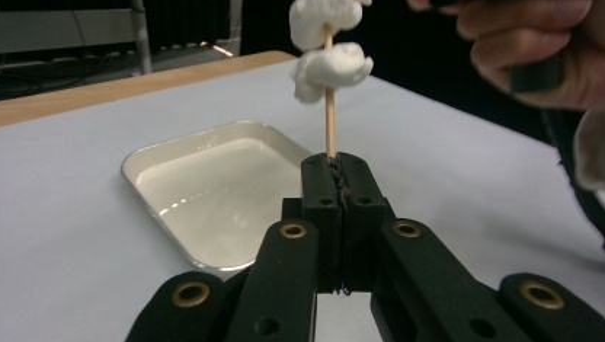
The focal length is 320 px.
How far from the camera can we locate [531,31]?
0.488 feet

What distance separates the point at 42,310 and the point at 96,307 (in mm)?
26

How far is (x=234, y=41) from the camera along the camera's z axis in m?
2.469

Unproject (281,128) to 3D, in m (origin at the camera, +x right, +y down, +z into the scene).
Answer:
(-0.025, -0.050, 0.372)

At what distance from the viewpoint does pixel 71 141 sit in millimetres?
291

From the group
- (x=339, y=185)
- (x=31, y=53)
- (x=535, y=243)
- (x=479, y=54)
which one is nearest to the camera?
(x=339, y=185)

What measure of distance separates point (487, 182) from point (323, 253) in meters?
0.344

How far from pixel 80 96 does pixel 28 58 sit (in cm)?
172.8

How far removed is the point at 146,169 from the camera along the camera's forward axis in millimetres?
272

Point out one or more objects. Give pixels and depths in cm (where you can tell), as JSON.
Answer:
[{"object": "thin wooden skewer", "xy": [329, 120]}, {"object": "tray", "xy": [211, 192], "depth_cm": 26.6}]

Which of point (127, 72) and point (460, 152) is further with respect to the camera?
point (127, 72)

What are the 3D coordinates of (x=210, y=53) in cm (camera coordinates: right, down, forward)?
(-65.7, -83.9, 223.7)

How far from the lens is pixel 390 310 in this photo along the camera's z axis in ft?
0.231

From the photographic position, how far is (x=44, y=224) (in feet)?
0.705

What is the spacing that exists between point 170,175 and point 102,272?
99 millimetres

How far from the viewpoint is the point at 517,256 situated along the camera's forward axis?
0.268m

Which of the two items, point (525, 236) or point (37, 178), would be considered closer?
point (37, 178)

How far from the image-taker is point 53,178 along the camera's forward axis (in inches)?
9.88
